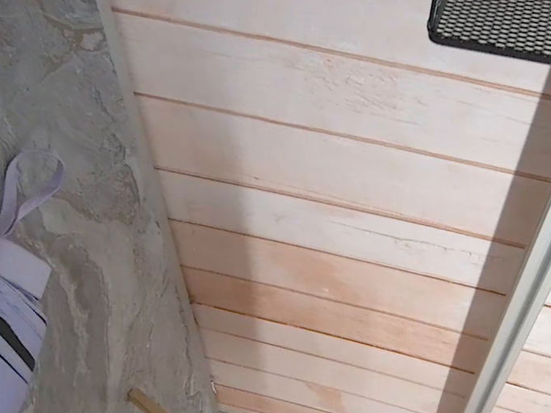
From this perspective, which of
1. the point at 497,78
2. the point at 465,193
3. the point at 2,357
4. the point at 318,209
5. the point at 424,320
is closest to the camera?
the point at 2,357

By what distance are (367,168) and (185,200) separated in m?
0.207

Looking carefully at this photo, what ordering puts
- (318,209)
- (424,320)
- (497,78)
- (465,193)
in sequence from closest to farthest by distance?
(497,78)
(465,193)
(318,209)
(424,320)

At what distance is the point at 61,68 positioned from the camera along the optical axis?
0.429m

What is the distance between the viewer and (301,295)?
640 mm

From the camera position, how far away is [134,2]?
0.485m

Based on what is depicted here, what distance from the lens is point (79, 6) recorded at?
43.4 cm

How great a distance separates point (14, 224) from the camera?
391 millimetres

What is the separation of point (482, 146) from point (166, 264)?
344 millimetres

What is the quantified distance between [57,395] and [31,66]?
0.797ft

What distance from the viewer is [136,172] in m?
0.528

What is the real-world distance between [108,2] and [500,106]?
0.313 metres

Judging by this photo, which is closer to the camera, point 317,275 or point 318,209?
point 318,209

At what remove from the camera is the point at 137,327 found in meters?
0.570

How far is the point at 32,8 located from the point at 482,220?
1.219 feet

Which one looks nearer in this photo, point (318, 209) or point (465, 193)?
point (465, 193)

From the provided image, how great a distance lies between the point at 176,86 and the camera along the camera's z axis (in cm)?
52.0

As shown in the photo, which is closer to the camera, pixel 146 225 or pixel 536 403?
pixel 146 225

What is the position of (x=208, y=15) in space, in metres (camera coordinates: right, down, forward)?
(-0.047, -0.134, 0.468)

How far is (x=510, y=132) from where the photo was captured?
0.429m

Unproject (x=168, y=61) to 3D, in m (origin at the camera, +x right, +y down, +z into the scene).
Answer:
(-0.085, -0.109, 0.507)

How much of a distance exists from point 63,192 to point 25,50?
0.317 feet

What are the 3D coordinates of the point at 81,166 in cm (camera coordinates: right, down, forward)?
(-14.4, -2.4, 46.1)
